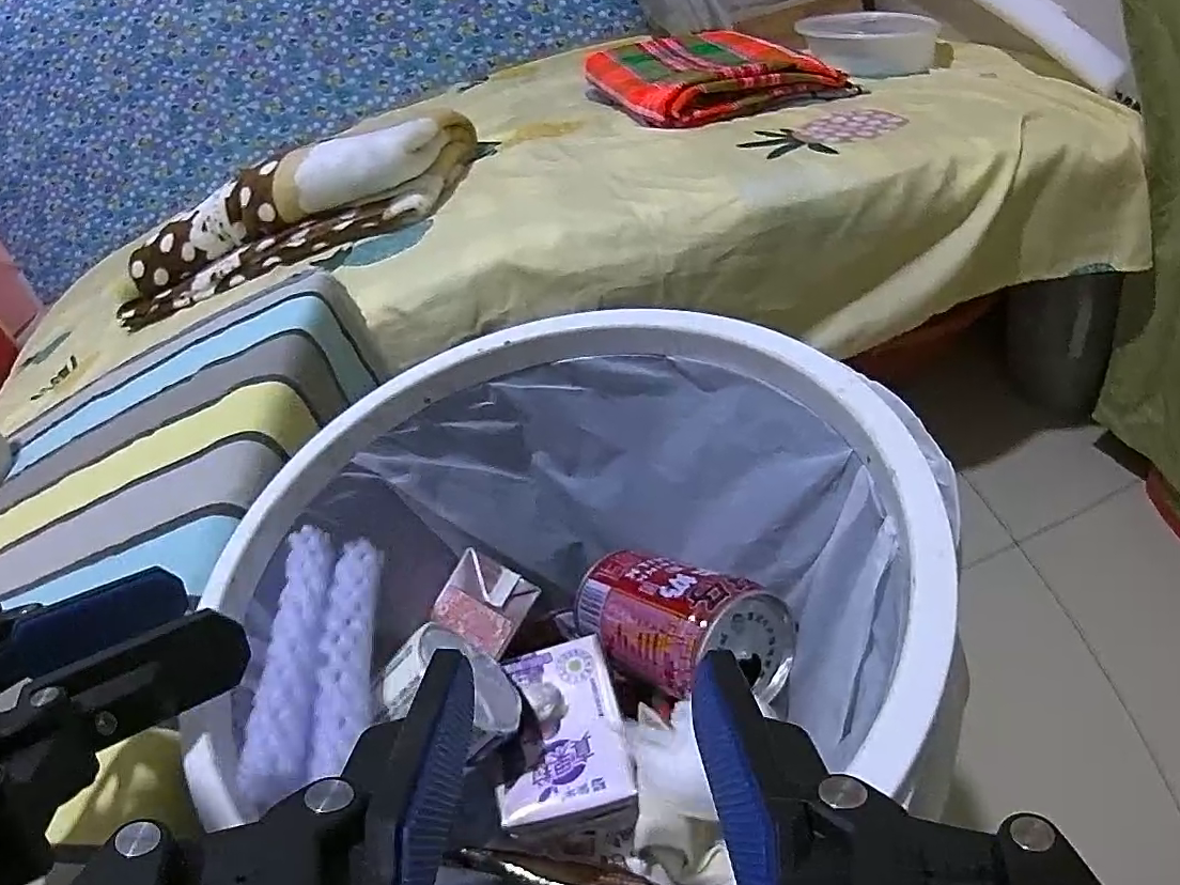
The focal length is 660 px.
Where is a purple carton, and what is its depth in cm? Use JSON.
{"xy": [572, 745], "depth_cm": 22.4}
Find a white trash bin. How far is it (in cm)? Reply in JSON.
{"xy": [914, 483], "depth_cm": 15.9}
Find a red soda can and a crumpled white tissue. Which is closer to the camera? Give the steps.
Red soda can: at (679, 617), depth ≈ 22.3 cm
Crumpled white tissue: at (679, 766), depth ≈ 19.4 cm
Depths: 19.4 < 22.3
Closer to the camera: crumpled white tissue
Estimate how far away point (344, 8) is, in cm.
101.0
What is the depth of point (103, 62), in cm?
91.0
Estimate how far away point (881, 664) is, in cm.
15.9
